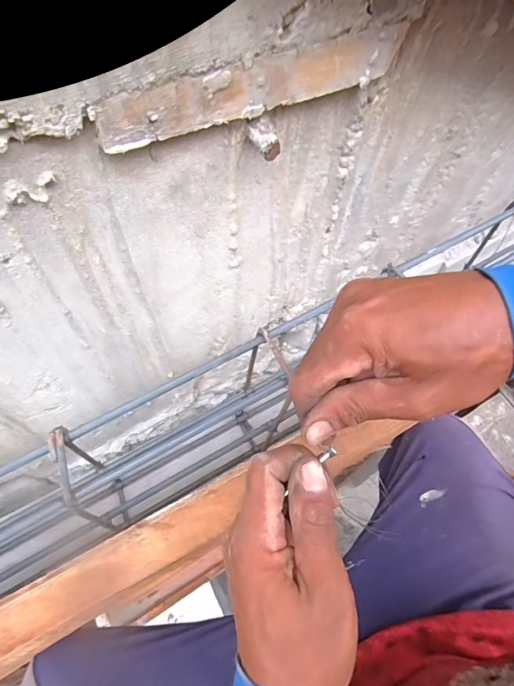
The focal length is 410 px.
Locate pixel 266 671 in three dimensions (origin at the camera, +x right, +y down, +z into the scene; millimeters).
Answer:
(5, 161, 203)

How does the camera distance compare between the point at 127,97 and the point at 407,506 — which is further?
the point at 407,506

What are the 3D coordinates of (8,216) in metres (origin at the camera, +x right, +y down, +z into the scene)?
(-0.152, -0.078, 0.254)

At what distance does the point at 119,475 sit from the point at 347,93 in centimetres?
51.3

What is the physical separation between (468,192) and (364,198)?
0.724ft

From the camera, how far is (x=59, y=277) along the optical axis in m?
0.310

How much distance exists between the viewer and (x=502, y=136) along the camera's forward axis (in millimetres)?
513

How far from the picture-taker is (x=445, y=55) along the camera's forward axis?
363 mm

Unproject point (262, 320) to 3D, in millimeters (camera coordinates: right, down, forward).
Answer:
(7, -29, 550)

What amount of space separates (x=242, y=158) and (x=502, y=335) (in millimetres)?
235

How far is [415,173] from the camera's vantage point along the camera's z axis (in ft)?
1.584

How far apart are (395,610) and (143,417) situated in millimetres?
390

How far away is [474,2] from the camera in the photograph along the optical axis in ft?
1.083

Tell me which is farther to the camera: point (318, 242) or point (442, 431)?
point (442, 431)

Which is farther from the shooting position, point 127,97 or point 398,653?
point 398,653

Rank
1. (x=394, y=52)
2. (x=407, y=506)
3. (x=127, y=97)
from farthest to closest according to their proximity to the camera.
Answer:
(x=407, y=506) → (x=394, y=52) → (x=127, y=97)

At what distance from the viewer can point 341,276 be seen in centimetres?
58.8

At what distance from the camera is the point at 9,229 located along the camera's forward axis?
10.27 inches

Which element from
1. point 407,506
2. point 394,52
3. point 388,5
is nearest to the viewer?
point 388,5

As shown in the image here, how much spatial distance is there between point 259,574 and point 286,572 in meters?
0.014

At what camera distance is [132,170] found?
28.2 cm

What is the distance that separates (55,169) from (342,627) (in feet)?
0.986

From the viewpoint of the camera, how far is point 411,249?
628mm
